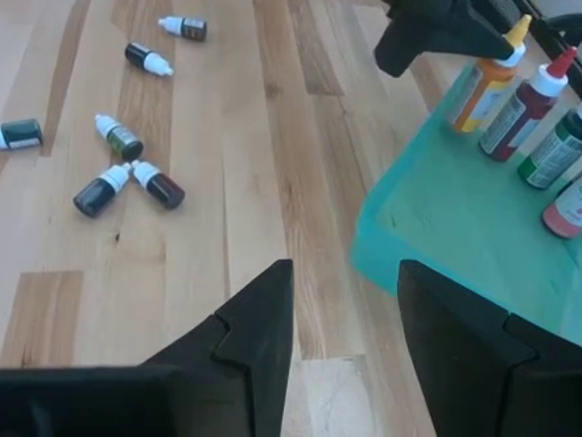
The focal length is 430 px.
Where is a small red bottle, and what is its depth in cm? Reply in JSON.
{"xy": [529, 106], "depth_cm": 37.8}
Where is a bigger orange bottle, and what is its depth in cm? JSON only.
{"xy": [494, 71], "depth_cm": 36.2}
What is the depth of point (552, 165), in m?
0.39
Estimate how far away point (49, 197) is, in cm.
31.2
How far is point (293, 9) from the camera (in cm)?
52.7
